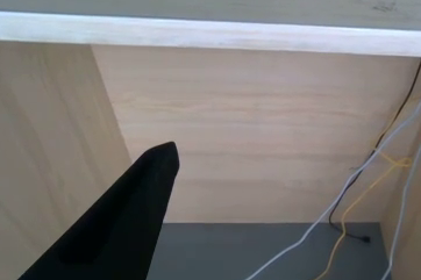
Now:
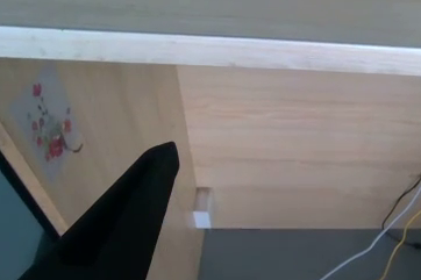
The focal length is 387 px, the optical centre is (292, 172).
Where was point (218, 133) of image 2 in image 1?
[148, 125]
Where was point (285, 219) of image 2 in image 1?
[232, 212]
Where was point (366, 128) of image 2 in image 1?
[296, 120]
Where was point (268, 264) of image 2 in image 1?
[213, 257]
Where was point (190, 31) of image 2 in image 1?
out of view
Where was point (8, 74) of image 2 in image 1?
out of view
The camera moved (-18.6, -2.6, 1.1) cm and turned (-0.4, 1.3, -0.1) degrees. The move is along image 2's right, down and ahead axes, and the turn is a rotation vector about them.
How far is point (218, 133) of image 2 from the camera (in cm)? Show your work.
In image 1: (148, 125)
Lens distortion: small
Without the rotation = (148, 125) rotated by (0.4, -1.3, 0.1) degrees = (138, 122)
Parallax in x = 138 − 218 = -80 px
Pixels from centre = 138 − 292 = -154 px
Depth = (focal length × move right − pixels from centre × move ahead) ÷ parallax = (387 × (-18.6) − (-154) × 1.1) ÷ (-80) = (-7198.2 − (-169.4)) ÷ (-80) = -7028.8 ÷ (-80) = 87.9 cm
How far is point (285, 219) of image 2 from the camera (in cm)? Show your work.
In image 1: (232, 212)
Lens distortion: small
Without the rotation = (232, 212) rotated by (0.4, -1.3, 0.1) degrees = (223, 209)
Parallax in x = 223 − 285 = -62 px
Pixels from centre = 223 − 292 = -69 px
Depth = (focal length × move right − pixels from centre × move ahead) ÷ parallax = (387 × (-18.6) − (-69) × 1.1) ÷ (-62) = (-7198.2 − (-75.9)) ÷ (-62) = -7122.3 ÷ (-62) = 114.9 cm
